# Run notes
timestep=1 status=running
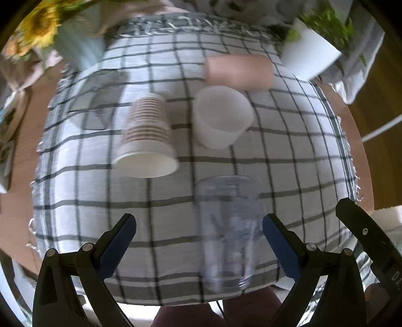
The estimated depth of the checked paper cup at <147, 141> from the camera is 0.14m.
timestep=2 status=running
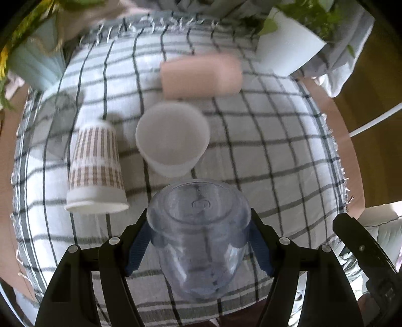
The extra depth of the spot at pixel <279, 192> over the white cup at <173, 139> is 0.08m.
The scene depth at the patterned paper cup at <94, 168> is 0.12m.
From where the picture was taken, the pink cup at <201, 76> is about 0.18m away.
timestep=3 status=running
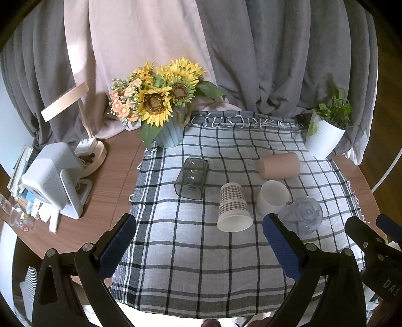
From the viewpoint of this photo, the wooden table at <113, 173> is 0.46m away.
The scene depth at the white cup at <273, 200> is 0.30m.
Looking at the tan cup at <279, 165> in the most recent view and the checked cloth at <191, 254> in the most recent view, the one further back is the tan cup.
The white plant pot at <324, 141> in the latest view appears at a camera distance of 0.40m.
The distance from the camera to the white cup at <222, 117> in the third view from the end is 0.16m.
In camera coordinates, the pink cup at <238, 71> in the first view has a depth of 0.20m.
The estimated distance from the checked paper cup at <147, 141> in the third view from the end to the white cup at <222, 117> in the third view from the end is 0.09m.
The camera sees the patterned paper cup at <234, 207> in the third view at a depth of 0.29m.
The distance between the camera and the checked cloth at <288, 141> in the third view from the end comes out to 0.24m.
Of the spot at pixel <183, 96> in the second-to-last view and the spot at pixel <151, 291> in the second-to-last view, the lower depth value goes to the spot at pixel <151, 291> in the second-to-last view.
